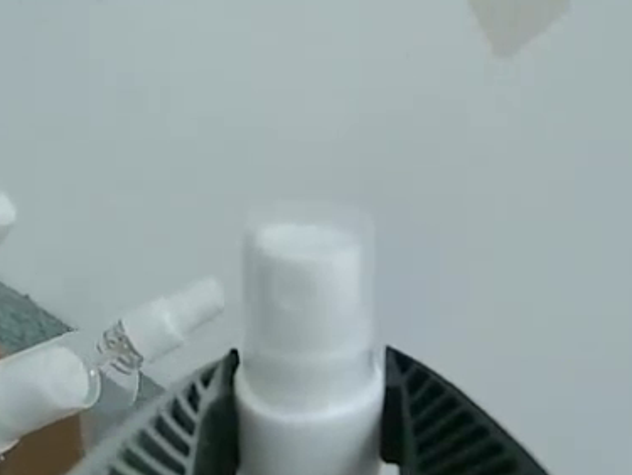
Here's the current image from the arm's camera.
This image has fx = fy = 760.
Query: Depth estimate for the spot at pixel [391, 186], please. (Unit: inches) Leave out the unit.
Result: 19.9
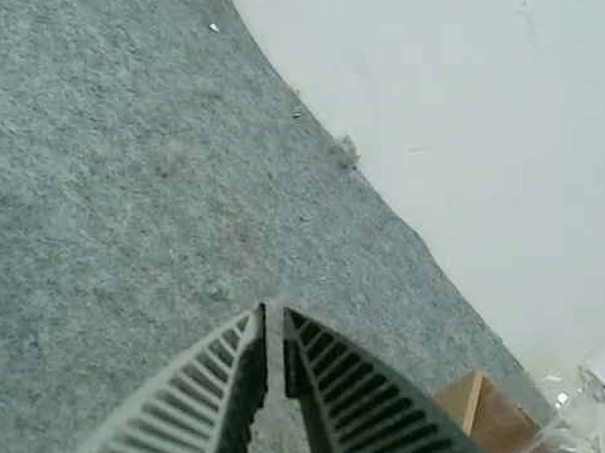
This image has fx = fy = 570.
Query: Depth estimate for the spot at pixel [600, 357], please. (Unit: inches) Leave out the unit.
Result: 9.9
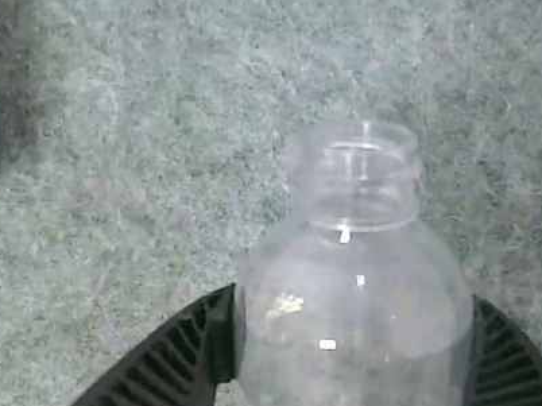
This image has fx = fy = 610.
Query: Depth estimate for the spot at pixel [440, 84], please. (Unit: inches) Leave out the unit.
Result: 8.2
